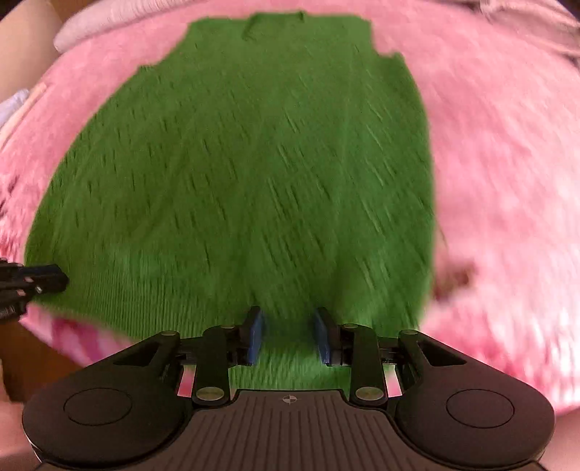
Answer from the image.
distance camera to pixel (395,226) (metres) ... 0.185
range to pixel (392,100) (metres) ... 0.233
depth order pixel (432,94) vs pixel (91,82) - farther ... pixel (91,82)
pixel (159,292) depth (from camera) (metres) ... 0.179
pixel (185,226) depth from viewpoint (metres) ... 0.193
distance from camera to pixel (141,330) (metres) ... 0.169
